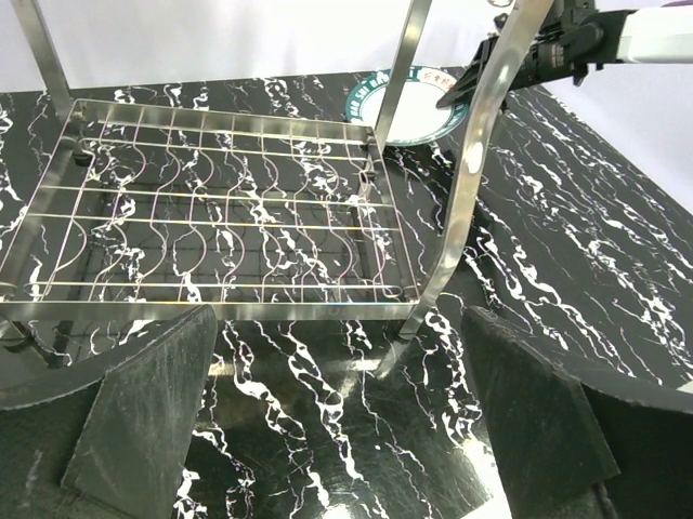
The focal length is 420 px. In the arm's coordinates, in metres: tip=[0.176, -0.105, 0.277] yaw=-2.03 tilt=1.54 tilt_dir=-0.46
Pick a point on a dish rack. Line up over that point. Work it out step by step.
Dish rack: at (165, 210)
Going straight down, the gripper lands at: (286, 482)
Gap right in the image ≈ -0.178 m
Gap up in the image ≈ 0.291 m
Image right, in the arm's axes = (cos(yaw), sin(yaw)) = (cos(-2.03), sin(-2.03)) = (-0.443, -0.896)
Image up, in the arm's axes = (-sin(yaw), cos(yaw)) = (0.896, -0.443)
Move = gap right * image right + gap up * image up = -0.178 * (-0.443, -0.896) + 0.291 * (0.896, -0.443) = (0.340, 0.031) m
Goal = tip + move = (0.176, -0.105) + (0.340, 0.031) = (0.516, -0.074) m
Length of the move = sqrt(0.340^2 + 0.031^2) = 0.341 m
Lined up before the move (within 0.02 m)? 0.341 >= 0.02, so no
